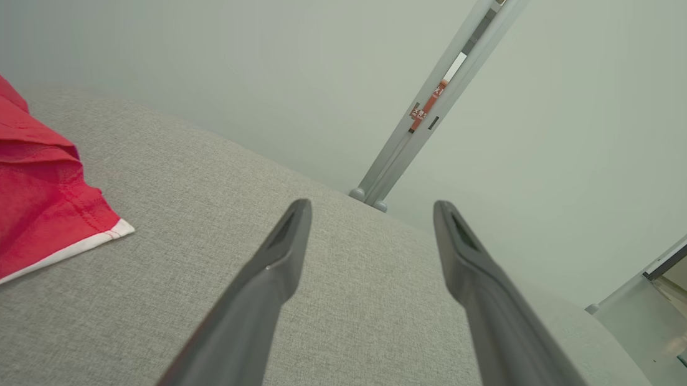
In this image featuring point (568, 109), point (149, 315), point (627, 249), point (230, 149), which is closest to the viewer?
point (149, 315)

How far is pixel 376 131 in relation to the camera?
0.716 m

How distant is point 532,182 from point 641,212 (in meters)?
0.378

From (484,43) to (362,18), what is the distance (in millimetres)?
256

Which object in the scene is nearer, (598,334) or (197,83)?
(598,334)

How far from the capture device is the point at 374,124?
0.708 metres

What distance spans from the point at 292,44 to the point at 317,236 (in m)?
0.462

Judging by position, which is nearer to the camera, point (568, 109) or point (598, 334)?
point (598, 334)

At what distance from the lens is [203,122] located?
71.5 cm

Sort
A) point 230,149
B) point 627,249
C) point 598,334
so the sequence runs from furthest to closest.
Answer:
point 627,249
point 598,334
point 230,149

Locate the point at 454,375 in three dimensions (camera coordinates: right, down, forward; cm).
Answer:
(10.5, 17.2, 27.7)

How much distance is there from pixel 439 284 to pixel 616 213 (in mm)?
779

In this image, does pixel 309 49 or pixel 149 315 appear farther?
pixel 309 49

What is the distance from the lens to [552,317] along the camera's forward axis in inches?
18.92

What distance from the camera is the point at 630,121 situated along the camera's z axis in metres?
0.674

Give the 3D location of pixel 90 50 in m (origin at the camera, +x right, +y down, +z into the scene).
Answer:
(-0.523, -0.296, 0.638)

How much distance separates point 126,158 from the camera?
30.4cm

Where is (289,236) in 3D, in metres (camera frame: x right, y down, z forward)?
(-0.015, 0.013, 0.089)

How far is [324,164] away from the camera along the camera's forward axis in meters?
0.763

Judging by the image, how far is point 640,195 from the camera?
769mm

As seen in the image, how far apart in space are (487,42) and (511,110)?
0.538ft

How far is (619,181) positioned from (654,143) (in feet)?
0.396

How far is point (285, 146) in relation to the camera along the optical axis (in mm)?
740
